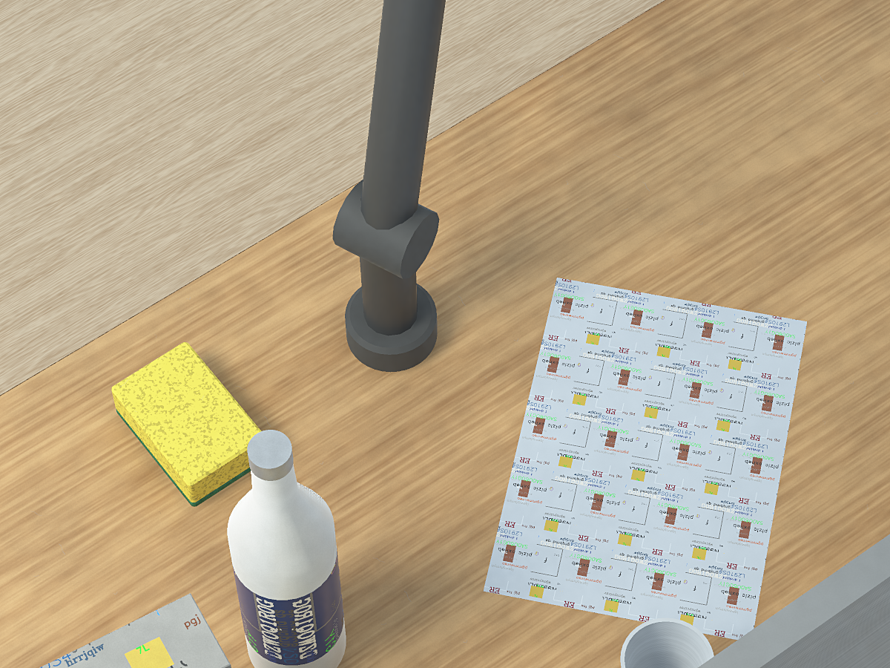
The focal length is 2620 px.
> Please give distance of the sponge near column 187, row 422 from the bottle near column 285, row 564. (in m) Tell me briefly.
Close to 0.28 meters.
> How far do you reckon the spot at column 824, row 473 is from the spot at column 81, row 436 in m? Tell me briefly.
About 0.60 meters apart.
> Camera distance of the bottle near column 285, row 564 in m? Tell me briefly.
Its depth is about 1.83 meters.
> Does the spot at column 30, row 67 appear deeper in the image than the spot at column 81, row 436?
Yes
> depth from camera for the sponge near column 187, row 422
(in m) Tell me briefly.
That's 2.08 meters.
> Give me the range from the camera to the spot at column 634, row 550. (in m) Tell me briefly.
About 2.05 meters from the camera.
> Please compute the straight-line distance between the spot at column 30, row 67 and the spot at column 634, row 550. (in m) Tell me briefly.
Just about 1.44 meters.
